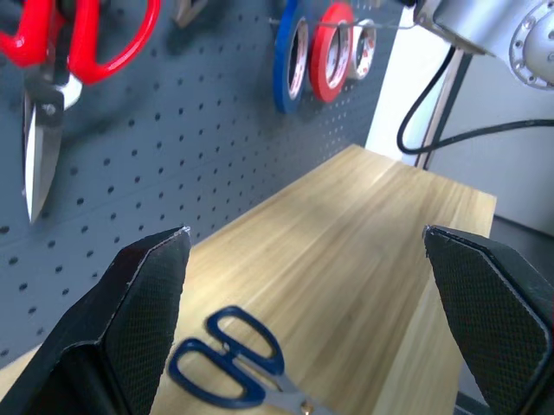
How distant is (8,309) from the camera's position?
235 millimetres

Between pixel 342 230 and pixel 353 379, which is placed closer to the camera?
pixel 353 379

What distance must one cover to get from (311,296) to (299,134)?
9.81 inches

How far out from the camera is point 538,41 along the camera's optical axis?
208 mm

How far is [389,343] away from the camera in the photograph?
325 mm

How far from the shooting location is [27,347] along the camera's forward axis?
0.860 ft

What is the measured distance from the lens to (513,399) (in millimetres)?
64

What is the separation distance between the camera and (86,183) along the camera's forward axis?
0.243m

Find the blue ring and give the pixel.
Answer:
(290,52)

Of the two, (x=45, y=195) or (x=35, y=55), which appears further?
(x=45, y=195)

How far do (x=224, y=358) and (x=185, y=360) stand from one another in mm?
33

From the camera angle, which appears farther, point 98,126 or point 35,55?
point 98,126

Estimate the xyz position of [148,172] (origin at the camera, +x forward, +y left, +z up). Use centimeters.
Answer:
(28.7, 10.8, 3.0)

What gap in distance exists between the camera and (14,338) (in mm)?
250

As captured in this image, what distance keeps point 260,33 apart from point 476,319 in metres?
0.325

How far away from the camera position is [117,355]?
0.061 metres

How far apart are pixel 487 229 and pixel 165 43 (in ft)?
1.697

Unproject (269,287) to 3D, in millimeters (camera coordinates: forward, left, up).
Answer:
(362, 8, -84)
